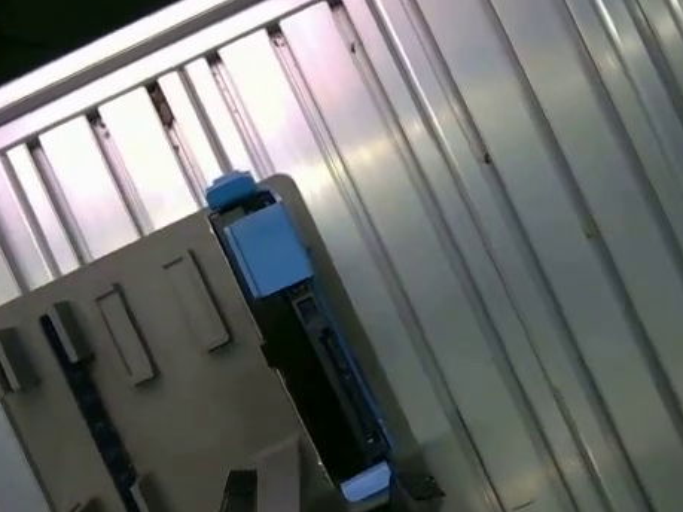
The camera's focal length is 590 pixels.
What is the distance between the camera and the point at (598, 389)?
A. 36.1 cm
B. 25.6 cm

A.

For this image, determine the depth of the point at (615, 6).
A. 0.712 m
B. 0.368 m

B.

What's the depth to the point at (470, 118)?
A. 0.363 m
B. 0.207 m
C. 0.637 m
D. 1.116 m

A.

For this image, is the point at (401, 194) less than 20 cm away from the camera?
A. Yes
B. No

B.

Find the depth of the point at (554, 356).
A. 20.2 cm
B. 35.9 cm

B.

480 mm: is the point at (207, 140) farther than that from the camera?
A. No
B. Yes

A.

